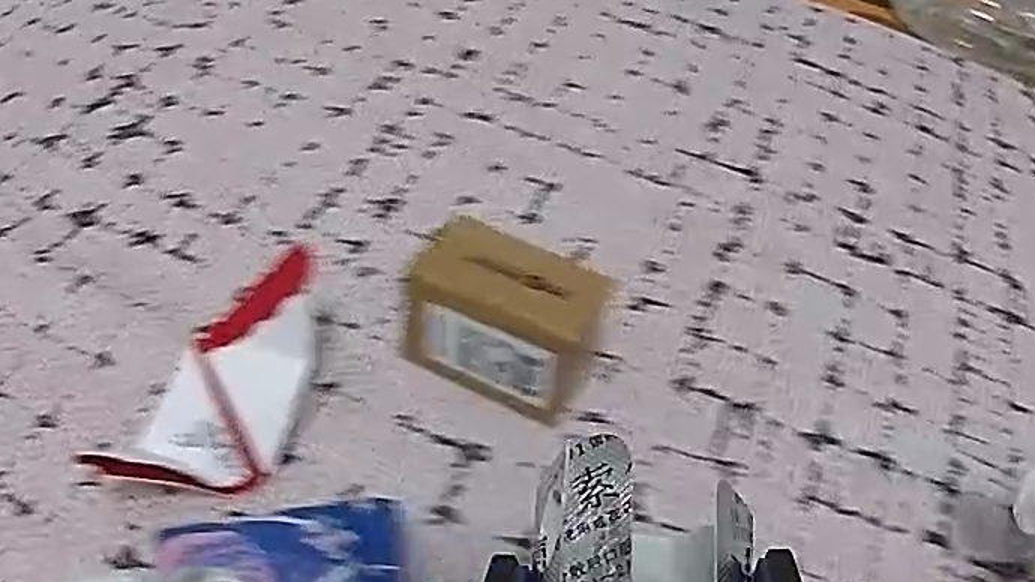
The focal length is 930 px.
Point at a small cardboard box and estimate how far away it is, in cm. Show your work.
Location: (498, 312)
Endpoints: (407, 278), (591, 353)
Apparent size = sqrt((591 - 407)**2 + (353 - 278)**2) = 199 px
Real size ~ 4.7 cm
Depth = focal length * real size / apparent size = 930 * 4.7 / 199 = 22.0 cm
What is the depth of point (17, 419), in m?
0.19
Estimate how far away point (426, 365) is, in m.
0.23
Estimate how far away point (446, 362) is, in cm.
22.9
